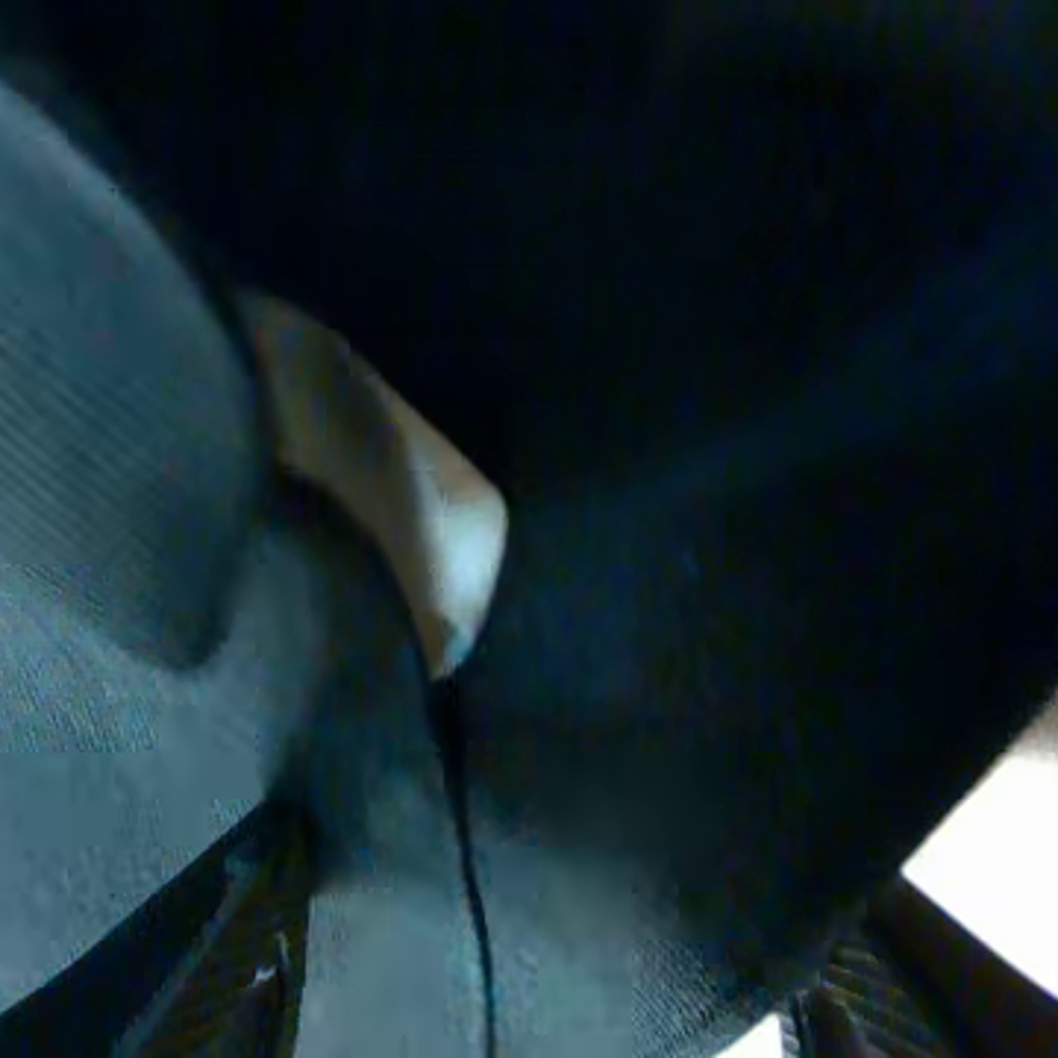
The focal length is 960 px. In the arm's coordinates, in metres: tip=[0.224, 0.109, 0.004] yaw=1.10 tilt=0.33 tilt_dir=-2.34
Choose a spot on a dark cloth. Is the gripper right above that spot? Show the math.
Dark cloth: pixel (862, 298)
Spot straight below the gripper: (534, 860)
Offset right in the picture ≈ 0.025 m
Offset up in the picture ≈ 0.057 m
Picture right, in the arm's axes = (cos(yaw), sin(yaw)) = (cos(1.10), sin(1.10)) = (0.454, 0.891)
Picture up, in the arm's axes = (-sin(yaw), cos(yaw)) = (-0.891, 0.454)
Move = offset right × picture right + offset up × picture up = 0.025 × (0.454, 0.891) + 0.057 × (-0.891, 0.454) = (-0.039, 0.048) m
Target = tip + move = (0.224, 0.109) + (-0.039, 0.048) = (0.185, 0.157) m
Length of the move = √((-0.039)² + 0.048²) = 0.062 m
Lined up (within 0.02 m)? 0.062 ≥ 0.02, so no
